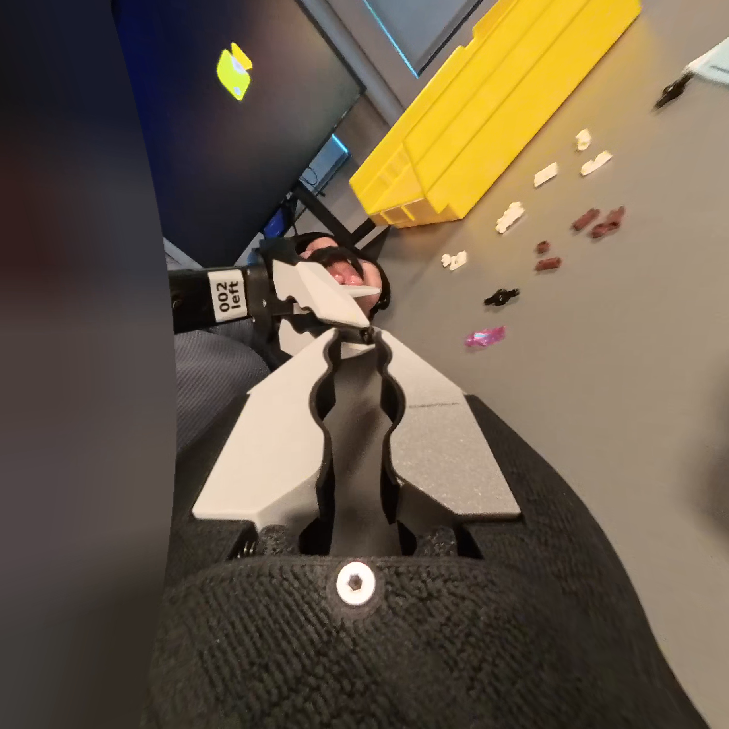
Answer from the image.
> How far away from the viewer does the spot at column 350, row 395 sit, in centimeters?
29.5 centimeters
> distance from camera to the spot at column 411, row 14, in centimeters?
217.4 centimeters
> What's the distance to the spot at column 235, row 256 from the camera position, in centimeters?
207.4 centimeters
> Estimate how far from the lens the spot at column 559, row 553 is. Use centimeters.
5.8 centimeters
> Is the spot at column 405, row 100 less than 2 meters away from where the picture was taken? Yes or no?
no
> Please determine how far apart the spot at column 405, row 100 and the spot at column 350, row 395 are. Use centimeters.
303.7 centimeters
